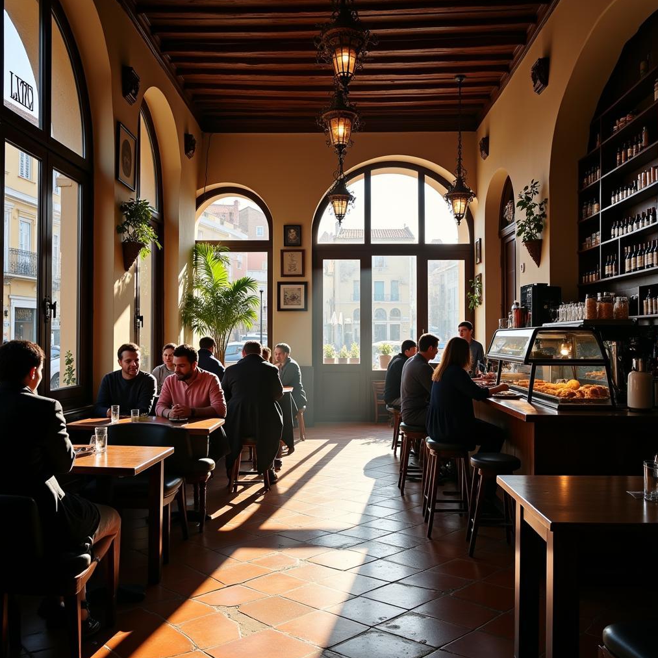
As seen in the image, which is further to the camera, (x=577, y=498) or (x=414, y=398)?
(x=414, y=398)

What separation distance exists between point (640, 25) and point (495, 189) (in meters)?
3.62

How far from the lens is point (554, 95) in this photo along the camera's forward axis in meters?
6.05

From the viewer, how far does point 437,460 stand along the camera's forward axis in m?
4.55

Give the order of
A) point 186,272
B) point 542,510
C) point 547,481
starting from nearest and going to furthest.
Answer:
point 542,510 → point 547,481 → point 186,272

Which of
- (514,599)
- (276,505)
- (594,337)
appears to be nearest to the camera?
(514,599)

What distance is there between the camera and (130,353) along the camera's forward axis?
198 inches

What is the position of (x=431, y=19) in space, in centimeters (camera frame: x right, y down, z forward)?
(105, -318, 646)

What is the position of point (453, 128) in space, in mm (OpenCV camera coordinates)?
(1891, -3050, 9584)

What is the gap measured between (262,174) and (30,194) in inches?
209

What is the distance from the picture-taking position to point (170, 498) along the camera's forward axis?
3815 millimetres

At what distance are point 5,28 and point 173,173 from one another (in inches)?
158

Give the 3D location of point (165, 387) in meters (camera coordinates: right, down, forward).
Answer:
(-1.32, 0.47, 5.09)

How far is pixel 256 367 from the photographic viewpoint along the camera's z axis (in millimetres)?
5458

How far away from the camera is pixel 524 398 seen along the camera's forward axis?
465 centimetres

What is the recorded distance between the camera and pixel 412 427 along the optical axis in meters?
5.68

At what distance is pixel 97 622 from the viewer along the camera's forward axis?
9.47 ft

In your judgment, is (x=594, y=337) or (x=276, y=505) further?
(x=276, y=505)

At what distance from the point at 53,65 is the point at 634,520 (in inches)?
207

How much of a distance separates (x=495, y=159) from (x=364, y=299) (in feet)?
9.84

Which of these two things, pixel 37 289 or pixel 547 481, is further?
pixel 37 289

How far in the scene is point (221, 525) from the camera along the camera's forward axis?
459 centimetres

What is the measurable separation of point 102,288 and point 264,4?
10.4 ft
